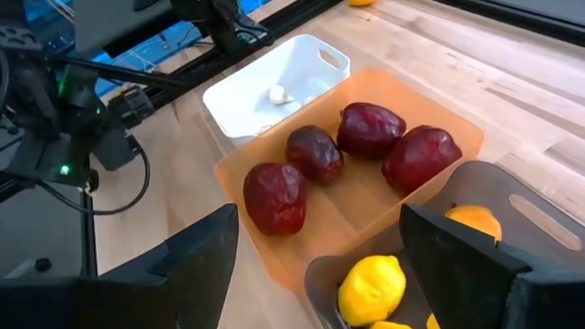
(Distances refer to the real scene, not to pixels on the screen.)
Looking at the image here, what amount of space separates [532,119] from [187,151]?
0.50m

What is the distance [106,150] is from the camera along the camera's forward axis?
0.46 meters

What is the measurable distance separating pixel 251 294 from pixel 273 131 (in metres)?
0.20

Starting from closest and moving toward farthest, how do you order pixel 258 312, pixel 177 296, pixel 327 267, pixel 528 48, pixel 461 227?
pixel 177 296
pixel 461 227
pixel 327 267
pixel 258 312
pixel 528 48

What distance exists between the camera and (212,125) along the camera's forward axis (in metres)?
0.53

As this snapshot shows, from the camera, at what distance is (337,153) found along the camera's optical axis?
361 millimetres

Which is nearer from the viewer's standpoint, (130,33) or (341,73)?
(341,73)

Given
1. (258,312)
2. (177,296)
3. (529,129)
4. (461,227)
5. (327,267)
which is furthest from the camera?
(529,129)

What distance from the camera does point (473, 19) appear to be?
1.638 ft

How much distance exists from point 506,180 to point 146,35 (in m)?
0.90

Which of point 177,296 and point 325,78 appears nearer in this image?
point 177,296

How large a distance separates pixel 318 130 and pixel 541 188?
0.25 m

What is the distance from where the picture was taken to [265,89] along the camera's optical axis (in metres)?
0.50

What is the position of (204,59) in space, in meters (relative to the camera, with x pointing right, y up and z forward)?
(-0.190, 0.229, 0.652)

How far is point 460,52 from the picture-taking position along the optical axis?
1.518 feet

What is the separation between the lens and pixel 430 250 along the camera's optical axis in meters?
0.09

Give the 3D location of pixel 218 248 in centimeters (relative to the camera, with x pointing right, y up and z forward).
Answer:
(-2.0, -2.3, 8.3)

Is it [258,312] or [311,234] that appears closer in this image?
[258,312]

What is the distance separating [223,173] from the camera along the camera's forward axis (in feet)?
1.22

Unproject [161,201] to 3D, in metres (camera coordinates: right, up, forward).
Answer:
(-0.200, -0.057, 0.458)

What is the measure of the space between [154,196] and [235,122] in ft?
0.57

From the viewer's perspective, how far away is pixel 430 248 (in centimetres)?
8.6

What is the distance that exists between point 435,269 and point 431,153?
24.2cm
